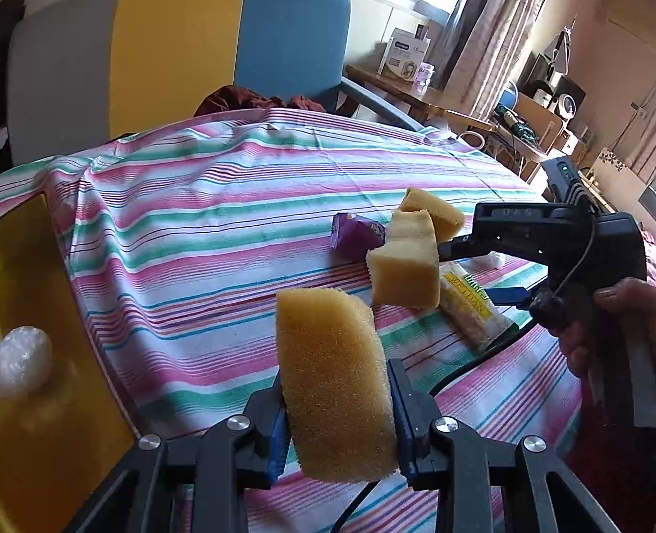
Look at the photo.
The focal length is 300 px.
(1) How much deeper does the yellow sponge at (333, 384) sit in the image than the spot at (233, 485)?
[A] 0.7cm [B] 7.4cm [C] 3.4cm [D] 1.6cm
Solution: [C] 3.4cm
(2) How far off is the table at (204, 237) from whoever took this picture?
[A] 25.3cm [B] 16.4cm [C] 10.7cm
Solution: [A] 25.3cm
(3) In this picture, how far from the camera is the spot at (582, 271)?
[A] 25.5cm [B] 79.5cm [C] 14.4cm [D] 45.0cm
Solution: [C] 14.4cm
(4) In this image, which is closer: the spot at (252, 432) or the spot at (557, 411)?
[A] the spot at (252, 432) [B] the spot at (557, 411)
Solution: [A] the spot at (252, 432)
(5) Estimate depth: the spot at (442, 228).
[A] 16.1cm [B] 8.9cm [C] 29.3cm [D] 4.9cm
Solution: [C] 29.3cm
(6) How far away does the spot at (473, 405) sit from the point where this was shot?
[A] 5.0cm [B] 9.9cm [C] 19.5cm
Solution: [C] 19.5cm
